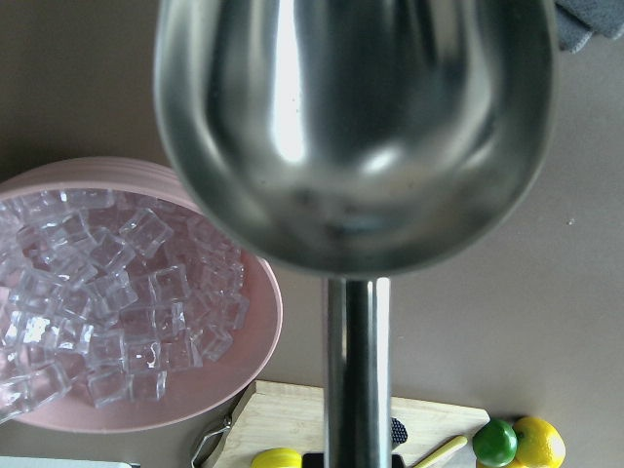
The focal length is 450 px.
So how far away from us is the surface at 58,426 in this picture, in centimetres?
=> 29.9cm
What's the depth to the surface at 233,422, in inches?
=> 18.7in
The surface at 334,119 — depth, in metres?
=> 0.128m
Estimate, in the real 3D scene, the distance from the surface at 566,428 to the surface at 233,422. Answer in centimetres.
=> 51.7cm
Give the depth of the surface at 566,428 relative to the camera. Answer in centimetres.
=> 67.7cm
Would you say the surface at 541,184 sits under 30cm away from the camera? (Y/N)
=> N
